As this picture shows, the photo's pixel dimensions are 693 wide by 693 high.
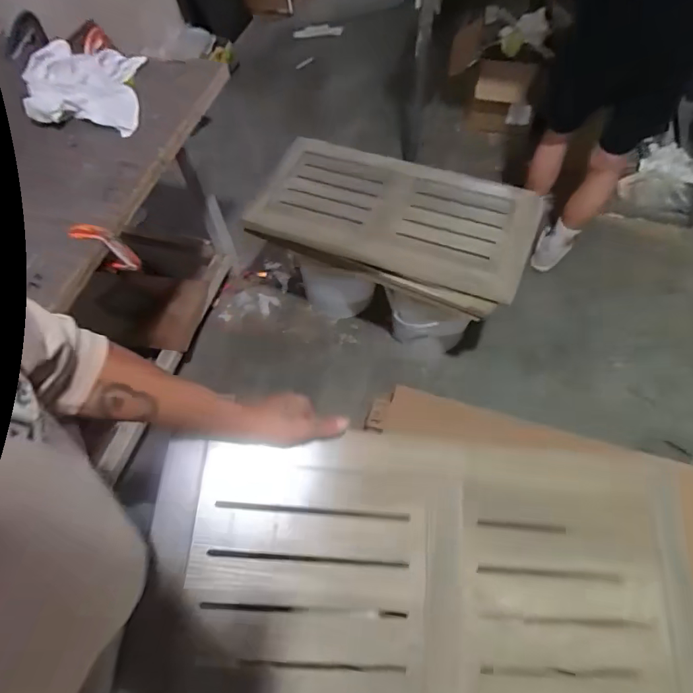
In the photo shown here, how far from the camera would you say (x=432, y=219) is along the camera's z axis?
125.6 centimetres

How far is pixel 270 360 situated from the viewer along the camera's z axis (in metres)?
1.64

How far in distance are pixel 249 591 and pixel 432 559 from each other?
0.24 m

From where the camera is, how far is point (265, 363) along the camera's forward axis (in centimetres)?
163.3

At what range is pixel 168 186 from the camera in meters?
1.71

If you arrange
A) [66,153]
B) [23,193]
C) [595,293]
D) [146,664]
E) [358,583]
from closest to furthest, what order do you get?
[146,664], [358,583], [23,193], [66,153], [595,293]

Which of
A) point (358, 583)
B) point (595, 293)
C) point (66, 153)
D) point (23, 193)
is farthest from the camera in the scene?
point (595, 293)

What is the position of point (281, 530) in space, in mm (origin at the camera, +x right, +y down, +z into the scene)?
(-84, 237, 596)

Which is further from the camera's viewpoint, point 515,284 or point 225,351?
point 225,351

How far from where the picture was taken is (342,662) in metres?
0.56

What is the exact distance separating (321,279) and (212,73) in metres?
0.74

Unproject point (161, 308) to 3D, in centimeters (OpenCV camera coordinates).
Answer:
(-64.0, -13.1, 159.8)

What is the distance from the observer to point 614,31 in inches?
57.75

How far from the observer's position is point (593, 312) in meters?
1.54

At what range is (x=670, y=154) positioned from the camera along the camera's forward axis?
1.87m

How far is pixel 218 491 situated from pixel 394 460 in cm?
24.0

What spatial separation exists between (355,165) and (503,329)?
2.426 ft

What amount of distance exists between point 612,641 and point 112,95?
133.7cm

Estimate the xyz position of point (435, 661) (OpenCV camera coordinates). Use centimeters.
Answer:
(10.9, 38.8, 56.9)

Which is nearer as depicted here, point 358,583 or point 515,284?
point 358,583

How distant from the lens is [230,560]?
0.58 m

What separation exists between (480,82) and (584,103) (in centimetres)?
43.2
